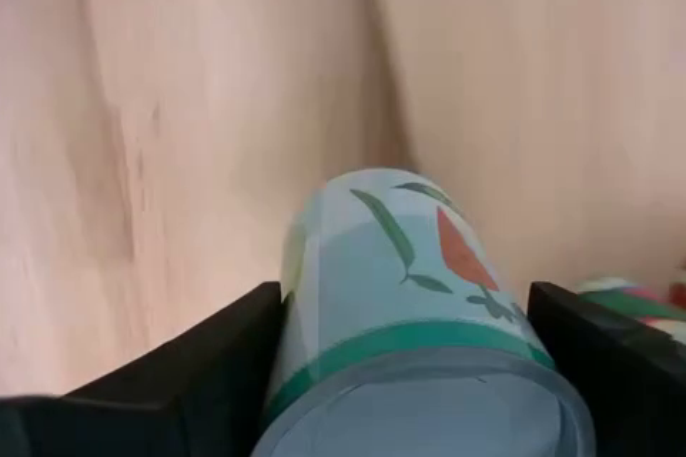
Input: Along the viewing direction, how far away is the can @ (395, 332)?
Output: 8.2 centimeters
Input: How far laterally do the gripper fingers have to travel to be aligned with the can @ (395, 332)?
Output: left: 0.6 centimeters
